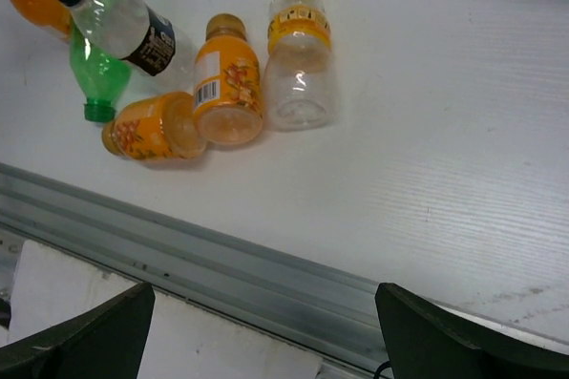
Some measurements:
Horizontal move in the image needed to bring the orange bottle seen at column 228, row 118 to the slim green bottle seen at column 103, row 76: left.
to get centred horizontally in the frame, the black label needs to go right.
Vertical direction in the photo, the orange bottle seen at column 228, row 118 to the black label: up.
